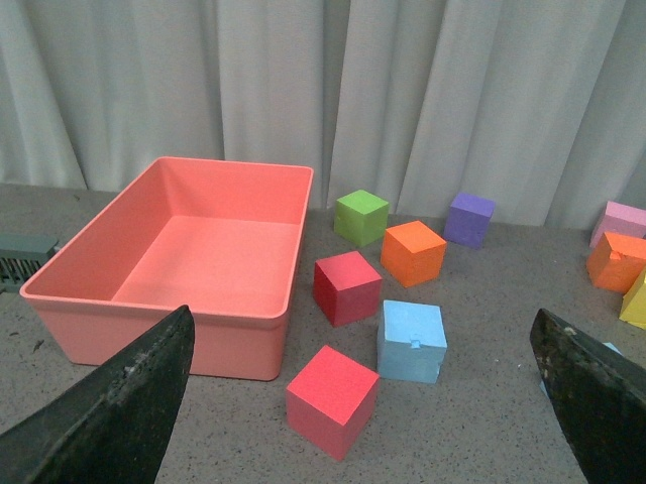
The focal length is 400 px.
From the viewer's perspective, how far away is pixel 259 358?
0.383m

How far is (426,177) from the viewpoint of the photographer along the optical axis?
26.62 inches

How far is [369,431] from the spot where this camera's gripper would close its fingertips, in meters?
0.315

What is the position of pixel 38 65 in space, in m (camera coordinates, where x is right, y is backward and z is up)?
(-0.451, -0.635, 0.292)

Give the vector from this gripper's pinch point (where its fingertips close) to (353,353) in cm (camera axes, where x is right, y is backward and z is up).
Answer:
(2.5, -35.1, -10.0)

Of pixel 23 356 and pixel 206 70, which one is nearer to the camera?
pixel 23 356

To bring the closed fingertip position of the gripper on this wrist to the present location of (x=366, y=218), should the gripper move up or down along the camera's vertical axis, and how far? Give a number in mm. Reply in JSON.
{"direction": "up", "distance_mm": 63}

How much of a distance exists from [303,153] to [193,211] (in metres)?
0.208

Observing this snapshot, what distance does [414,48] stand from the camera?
0.590m

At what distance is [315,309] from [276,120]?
326 millimetres

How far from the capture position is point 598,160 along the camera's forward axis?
65.2 cm

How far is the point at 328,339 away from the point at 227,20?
470 mm

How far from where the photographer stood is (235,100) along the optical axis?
25.18 inches

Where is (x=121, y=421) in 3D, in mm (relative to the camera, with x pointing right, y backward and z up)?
(-35, -70, -30)

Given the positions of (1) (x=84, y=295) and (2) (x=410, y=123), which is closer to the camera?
(1) (x=84, y=295)

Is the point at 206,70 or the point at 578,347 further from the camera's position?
the point at 206,70

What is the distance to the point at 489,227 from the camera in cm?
71.2

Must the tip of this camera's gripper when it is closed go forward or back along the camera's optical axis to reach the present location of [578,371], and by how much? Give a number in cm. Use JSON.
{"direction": "back", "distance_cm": 1.9}

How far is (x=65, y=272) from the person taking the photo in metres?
0.409

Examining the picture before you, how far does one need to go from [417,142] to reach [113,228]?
45.8cm

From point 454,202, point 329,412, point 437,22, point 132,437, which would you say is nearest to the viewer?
point 132,437

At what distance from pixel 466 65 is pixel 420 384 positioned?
0.444 m

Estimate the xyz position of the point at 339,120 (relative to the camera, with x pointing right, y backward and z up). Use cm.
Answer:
(2.7, -63.1, 20.0)

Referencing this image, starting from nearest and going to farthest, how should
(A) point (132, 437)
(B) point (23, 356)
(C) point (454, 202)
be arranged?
1. (A) point (132, 437)
2. (B) point (23, 356)
3. (C) point (454, 202)

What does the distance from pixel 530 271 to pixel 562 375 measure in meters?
0.582

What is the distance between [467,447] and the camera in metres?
0.368

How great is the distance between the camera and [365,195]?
0.645m
